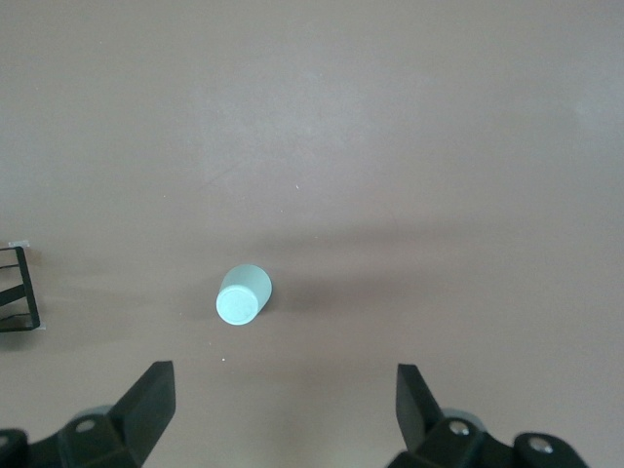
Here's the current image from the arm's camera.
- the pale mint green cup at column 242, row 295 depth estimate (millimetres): 498
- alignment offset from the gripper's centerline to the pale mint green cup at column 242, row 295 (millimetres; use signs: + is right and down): (-81, 58)
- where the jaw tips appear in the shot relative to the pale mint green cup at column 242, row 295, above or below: below
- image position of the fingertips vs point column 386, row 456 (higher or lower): higher
